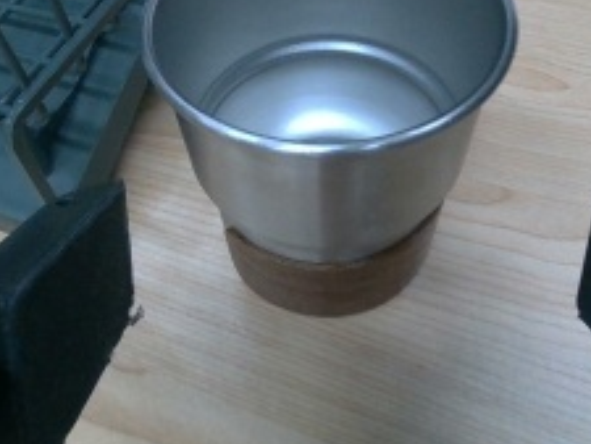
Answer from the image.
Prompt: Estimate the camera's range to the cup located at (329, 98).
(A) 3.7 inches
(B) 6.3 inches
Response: B

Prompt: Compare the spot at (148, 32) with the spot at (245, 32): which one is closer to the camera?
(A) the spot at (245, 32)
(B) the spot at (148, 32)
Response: B

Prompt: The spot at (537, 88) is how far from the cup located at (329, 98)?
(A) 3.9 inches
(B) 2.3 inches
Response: A

